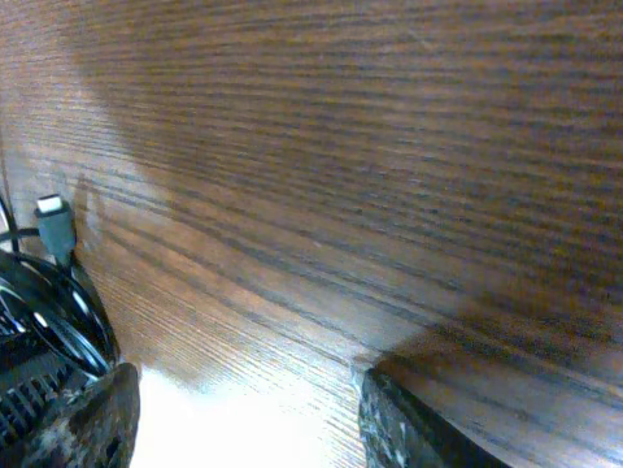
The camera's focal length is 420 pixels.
Along its longest axis, the plug at <55, 216> measures 3 cm.
Along the camera's viewing axis, the plug at <55, 216> is 16 cm out.
